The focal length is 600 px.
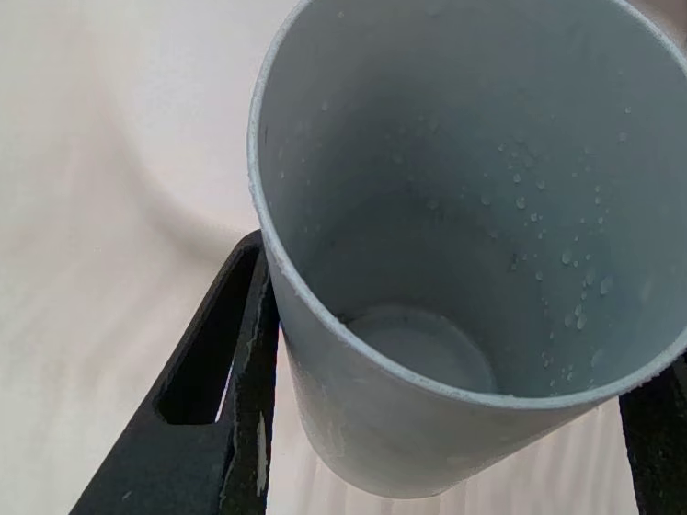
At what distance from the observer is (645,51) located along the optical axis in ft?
0.31

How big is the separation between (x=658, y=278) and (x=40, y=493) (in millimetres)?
261

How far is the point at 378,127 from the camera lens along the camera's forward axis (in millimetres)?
131

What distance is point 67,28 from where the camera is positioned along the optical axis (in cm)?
52.3

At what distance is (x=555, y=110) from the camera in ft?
0.38

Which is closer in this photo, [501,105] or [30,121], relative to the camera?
[501,105]

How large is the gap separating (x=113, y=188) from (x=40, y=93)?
13.6 centimetres

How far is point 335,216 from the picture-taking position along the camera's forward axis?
5.76 inches

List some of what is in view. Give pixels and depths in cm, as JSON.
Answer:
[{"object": "cup", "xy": [491, 207], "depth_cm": 14.1}]

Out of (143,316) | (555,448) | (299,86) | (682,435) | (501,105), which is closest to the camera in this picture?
(682,435)

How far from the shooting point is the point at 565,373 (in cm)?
12.0

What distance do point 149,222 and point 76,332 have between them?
79 millimetres

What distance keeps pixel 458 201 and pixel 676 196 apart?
61mm

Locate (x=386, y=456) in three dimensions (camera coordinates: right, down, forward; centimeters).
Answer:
(0.8, 3.5, 10.4)

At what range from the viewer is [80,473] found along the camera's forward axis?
0.26 metres

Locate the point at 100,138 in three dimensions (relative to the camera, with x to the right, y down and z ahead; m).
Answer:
(-0.164, -0.081, 0.418)

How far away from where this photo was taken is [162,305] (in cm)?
31.9

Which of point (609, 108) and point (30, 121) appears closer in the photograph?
point (609, 108)
